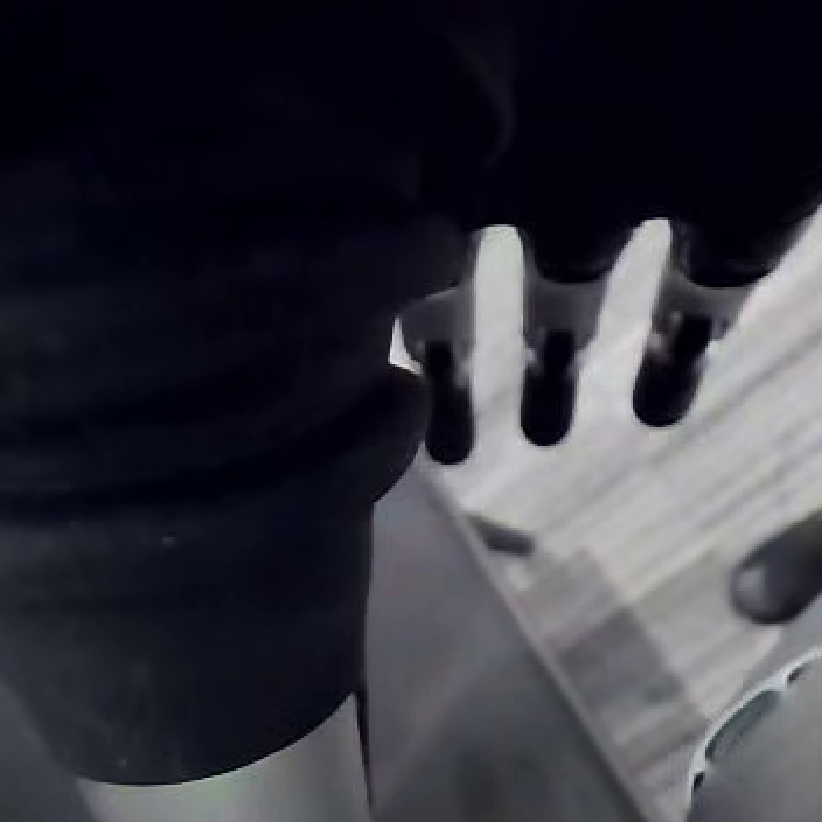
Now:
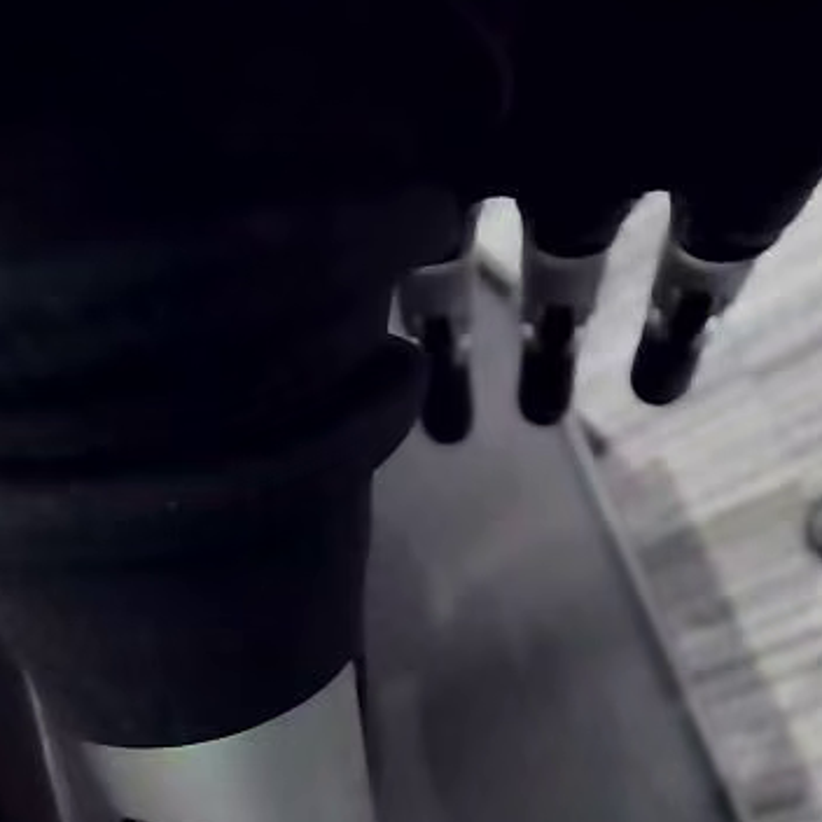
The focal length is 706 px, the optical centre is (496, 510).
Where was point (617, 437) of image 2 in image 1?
[541, 534]
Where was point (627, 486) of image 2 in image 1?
[558, 579]
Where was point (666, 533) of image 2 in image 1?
[604, 619]
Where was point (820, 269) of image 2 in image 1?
hidden
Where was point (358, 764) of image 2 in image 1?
on the gripper
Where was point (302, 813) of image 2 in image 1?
on the gripper
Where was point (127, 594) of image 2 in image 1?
on the gripper
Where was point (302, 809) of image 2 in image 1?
on the gripper
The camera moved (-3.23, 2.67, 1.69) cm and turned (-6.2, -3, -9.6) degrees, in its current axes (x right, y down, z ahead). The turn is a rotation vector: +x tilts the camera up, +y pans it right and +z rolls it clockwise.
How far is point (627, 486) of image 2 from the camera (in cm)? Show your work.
Match in image 1: (558, 579)
Lens distortion: small
Corrected for the turn = (558, 579) rotated by (6.2, 3, 9.6) degrees = (589, 515)
Parallax in x = 589 − 627 = -38 px
Pixels from centre = 589 − 496 = 93 px
Depth = (focal length × move right − pixels from centre × move ahead) / parallax = (706 × (-3.23) − 93 × 1.69) / (-38) = (-2280.38 − 157.17) / (-38) = -2437.55 / (-38) = 64.1 cm
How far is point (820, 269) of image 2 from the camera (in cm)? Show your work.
Match in image 1: hidden, so can't triangulate
Depth by eye ≈ 55.9 cm
